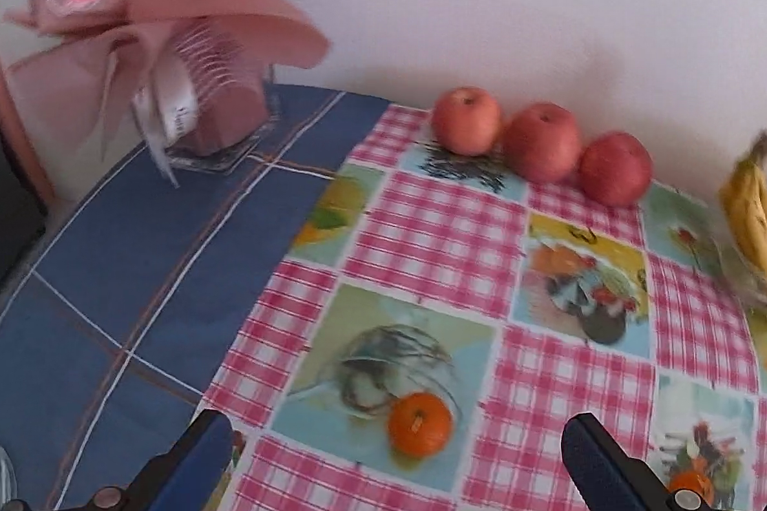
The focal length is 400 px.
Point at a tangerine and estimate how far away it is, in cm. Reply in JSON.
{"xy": [420, 417], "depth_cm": 20.7}
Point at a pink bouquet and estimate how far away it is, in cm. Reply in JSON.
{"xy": [159, 12], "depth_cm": 17.0}
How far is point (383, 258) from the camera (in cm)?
29.8
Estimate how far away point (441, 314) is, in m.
0.274
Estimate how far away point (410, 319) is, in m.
0.271
